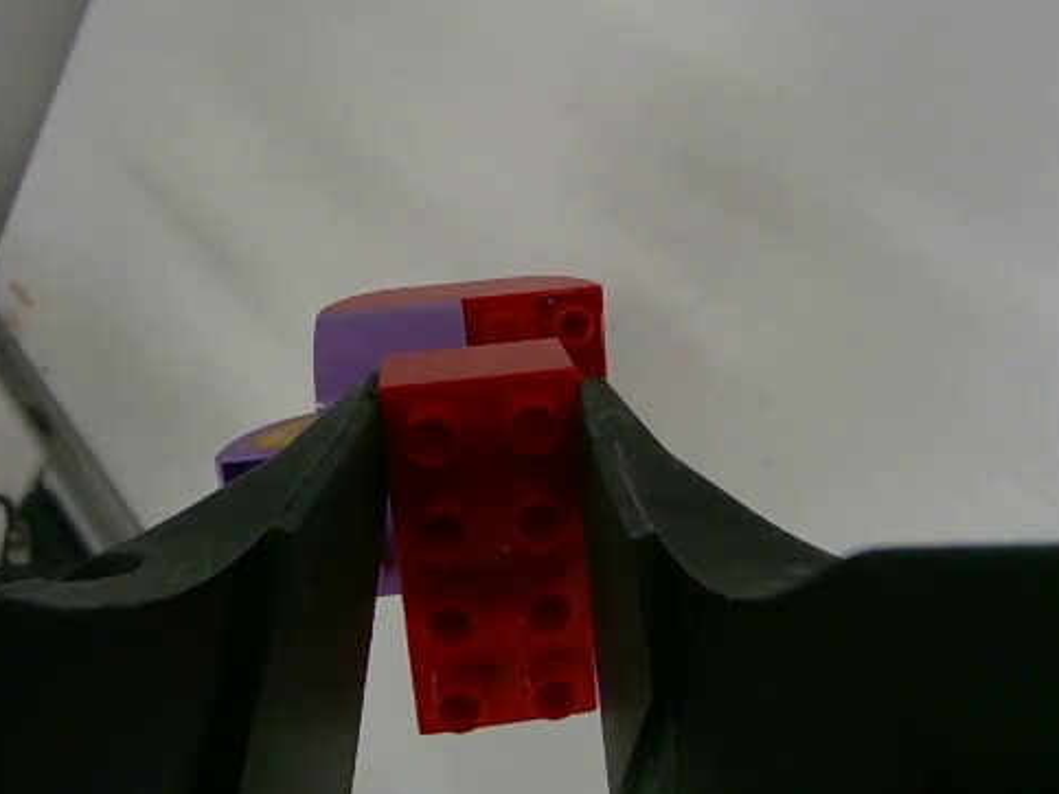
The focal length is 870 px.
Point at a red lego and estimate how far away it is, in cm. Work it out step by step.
Position in the image: (481, 426)
Opposite edges: (474, 348), (514, 721)
Size in the image = √((514 − 474)² + (721 − 348)²) = 375 px
Actual size ≈ 6.3 cm
Depth = focal length × actual size ÷ size in the image = 870 × 6.3 ÷ 375 = 14.6 cm
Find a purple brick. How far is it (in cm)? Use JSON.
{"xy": [354, 343], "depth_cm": 18.4}
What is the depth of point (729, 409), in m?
0.30
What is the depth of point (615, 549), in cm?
8.8
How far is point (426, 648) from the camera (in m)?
0.14
